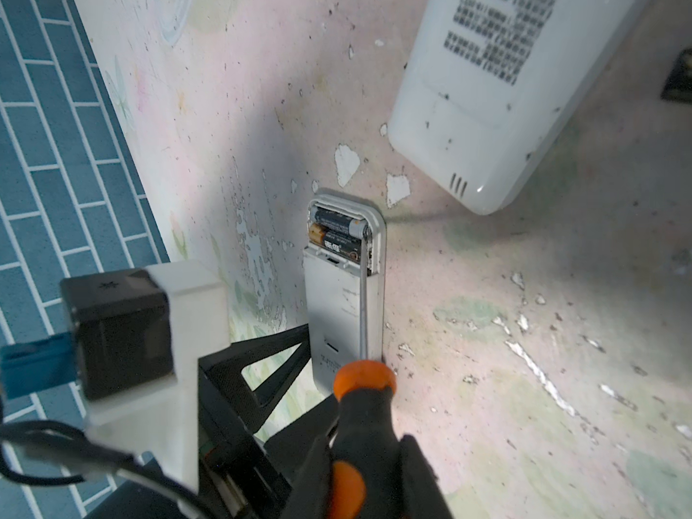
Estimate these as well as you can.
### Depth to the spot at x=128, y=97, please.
458 mm

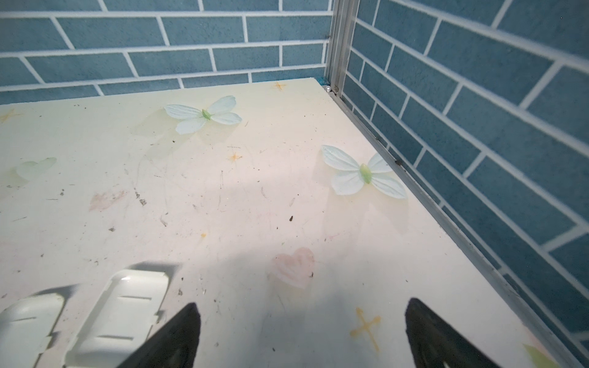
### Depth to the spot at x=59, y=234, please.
181 mm

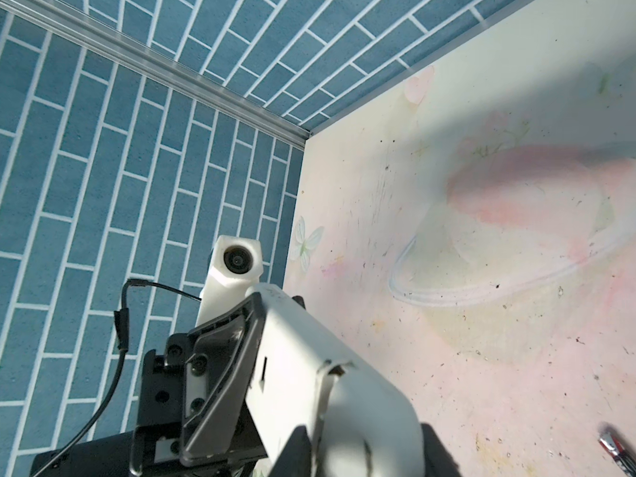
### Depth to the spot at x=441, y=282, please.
339 mm

